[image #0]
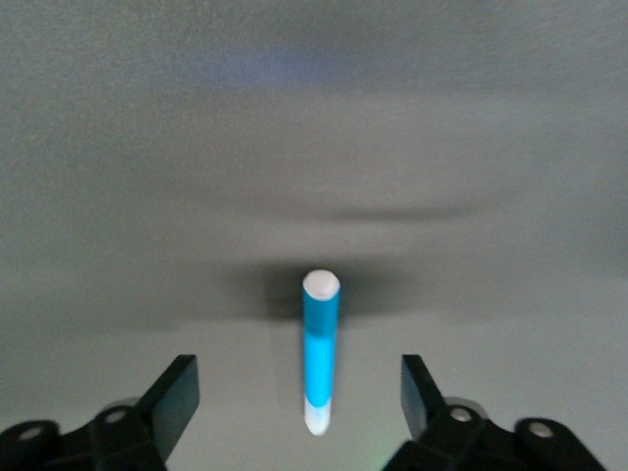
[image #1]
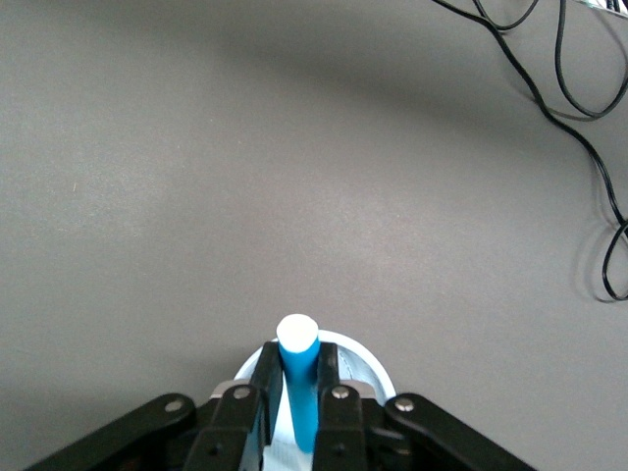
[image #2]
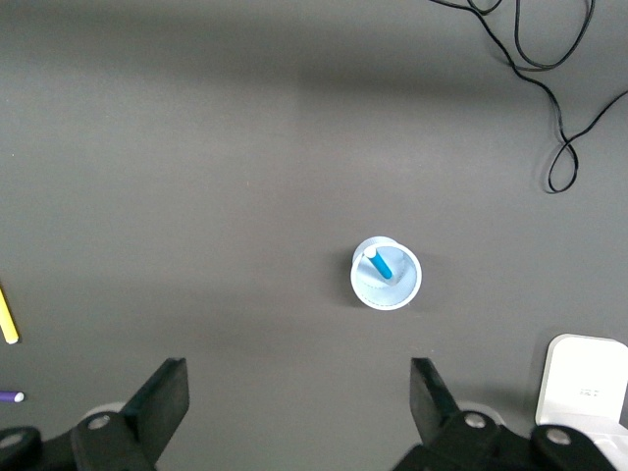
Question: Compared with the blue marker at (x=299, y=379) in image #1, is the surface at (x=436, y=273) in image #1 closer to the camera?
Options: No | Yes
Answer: No

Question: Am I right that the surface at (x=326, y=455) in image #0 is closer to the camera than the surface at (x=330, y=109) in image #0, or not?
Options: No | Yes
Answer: No

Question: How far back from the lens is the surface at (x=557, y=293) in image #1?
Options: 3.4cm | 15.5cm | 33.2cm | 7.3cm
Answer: 33.2cm

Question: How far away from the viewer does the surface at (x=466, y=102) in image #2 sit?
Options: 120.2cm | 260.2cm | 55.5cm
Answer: 55.5cm

